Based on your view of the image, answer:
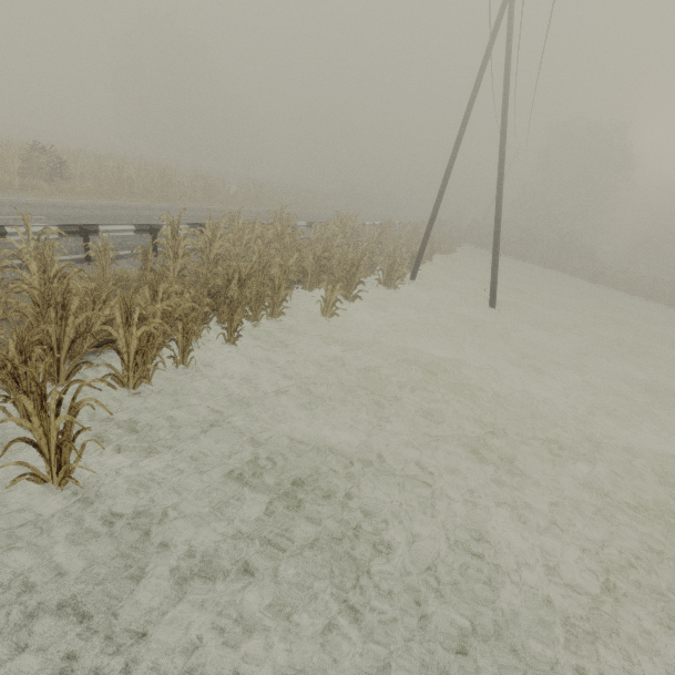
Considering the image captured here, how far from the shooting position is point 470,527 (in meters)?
4.95

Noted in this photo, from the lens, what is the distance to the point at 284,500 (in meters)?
4.61

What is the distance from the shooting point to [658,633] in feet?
13.7

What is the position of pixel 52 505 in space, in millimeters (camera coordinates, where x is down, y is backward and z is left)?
(1845, -3831, 3116)

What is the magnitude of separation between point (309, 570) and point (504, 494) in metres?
3.49

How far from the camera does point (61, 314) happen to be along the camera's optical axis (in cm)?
476

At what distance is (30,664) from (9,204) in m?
14.5

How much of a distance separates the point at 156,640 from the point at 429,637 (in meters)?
2.57

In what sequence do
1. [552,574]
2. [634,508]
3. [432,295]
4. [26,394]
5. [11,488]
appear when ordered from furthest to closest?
[432,295] → [634,508] → [552,574] → [26,394] → [11,488]

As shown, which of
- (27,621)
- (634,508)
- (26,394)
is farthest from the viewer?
(634,508)

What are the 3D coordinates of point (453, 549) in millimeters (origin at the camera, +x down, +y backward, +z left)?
(2725, -4561, -1492)

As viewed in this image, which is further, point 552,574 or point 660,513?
point 660,513

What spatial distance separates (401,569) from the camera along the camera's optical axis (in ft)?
13.6

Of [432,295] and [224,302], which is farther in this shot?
[432,295]

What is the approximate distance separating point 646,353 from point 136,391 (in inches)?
765

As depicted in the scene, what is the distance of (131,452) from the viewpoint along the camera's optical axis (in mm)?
4702

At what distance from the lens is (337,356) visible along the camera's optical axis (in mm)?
8709

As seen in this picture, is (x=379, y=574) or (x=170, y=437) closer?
(x=379, y=574)

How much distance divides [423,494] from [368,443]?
1.19 meters

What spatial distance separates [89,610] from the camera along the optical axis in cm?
310
